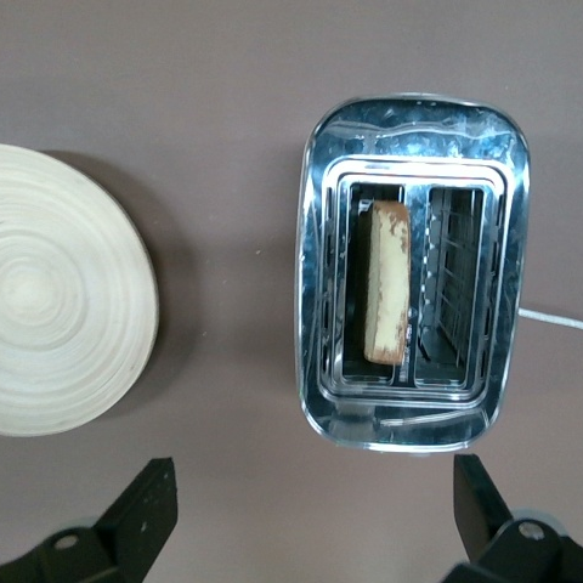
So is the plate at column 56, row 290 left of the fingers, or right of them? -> left
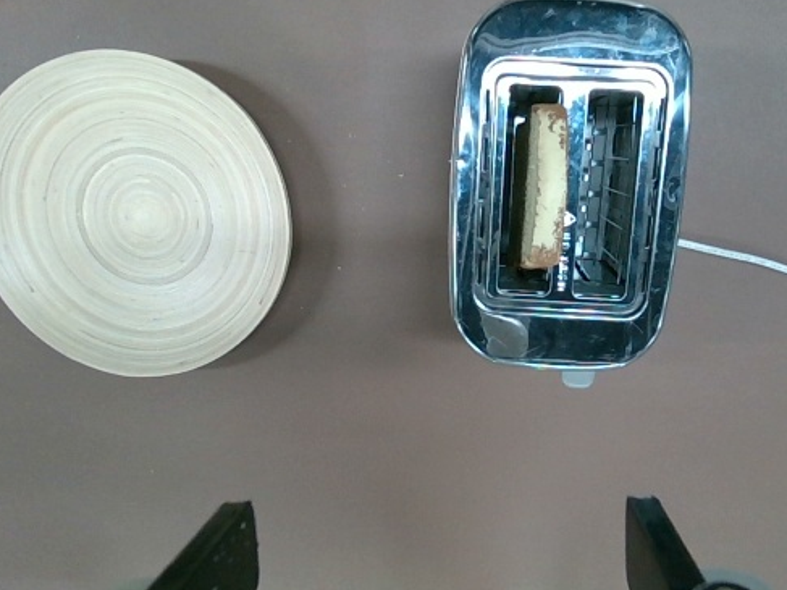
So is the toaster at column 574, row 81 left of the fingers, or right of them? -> right
